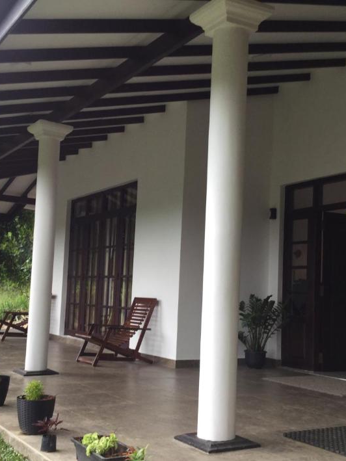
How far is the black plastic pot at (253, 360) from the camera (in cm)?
755.1
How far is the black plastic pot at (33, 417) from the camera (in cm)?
377.1
